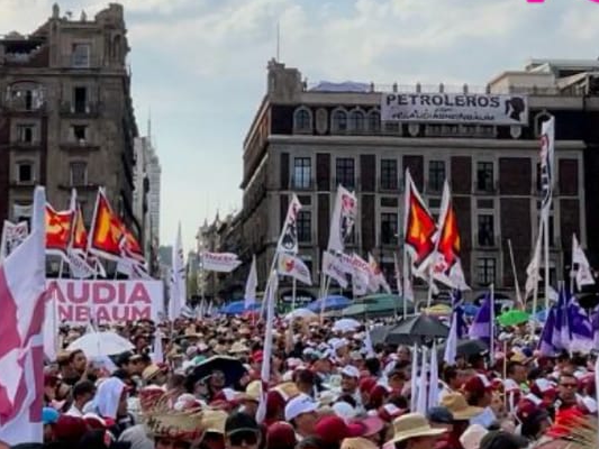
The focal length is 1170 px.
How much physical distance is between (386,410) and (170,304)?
13.9 meters

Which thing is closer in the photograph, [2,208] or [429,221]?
[429,221]

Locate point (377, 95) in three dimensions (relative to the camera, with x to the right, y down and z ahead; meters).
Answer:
(5.00, -8.47, 78.30)

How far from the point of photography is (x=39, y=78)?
7063 centimetres

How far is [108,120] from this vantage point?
70.2 m

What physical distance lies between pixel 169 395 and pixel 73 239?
20.0 meters

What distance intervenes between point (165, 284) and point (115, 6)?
170 ft

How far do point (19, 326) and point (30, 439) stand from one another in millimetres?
856

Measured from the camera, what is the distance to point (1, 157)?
69.7 m

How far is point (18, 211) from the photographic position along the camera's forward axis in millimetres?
66896

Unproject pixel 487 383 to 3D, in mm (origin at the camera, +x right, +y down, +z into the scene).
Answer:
(2203, 1892, 14082)

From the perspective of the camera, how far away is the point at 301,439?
677 centimetres

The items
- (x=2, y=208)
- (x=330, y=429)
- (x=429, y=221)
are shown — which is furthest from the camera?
(x=2, y=208)

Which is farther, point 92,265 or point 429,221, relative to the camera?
point 92,265

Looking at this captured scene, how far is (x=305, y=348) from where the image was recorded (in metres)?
22.6

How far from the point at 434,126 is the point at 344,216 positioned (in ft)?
170

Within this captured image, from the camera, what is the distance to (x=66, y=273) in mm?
62398

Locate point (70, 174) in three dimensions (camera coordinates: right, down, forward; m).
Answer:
(-13.86, -3.03, 69.57)

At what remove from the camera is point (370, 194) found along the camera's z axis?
251 ft

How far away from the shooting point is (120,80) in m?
71.6

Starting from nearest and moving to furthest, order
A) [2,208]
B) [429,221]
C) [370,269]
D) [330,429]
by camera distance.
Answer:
[330,429], [429,221], [370,269], [2,208]

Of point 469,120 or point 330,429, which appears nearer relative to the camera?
point 330,429

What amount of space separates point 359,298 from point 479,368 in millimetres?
35131
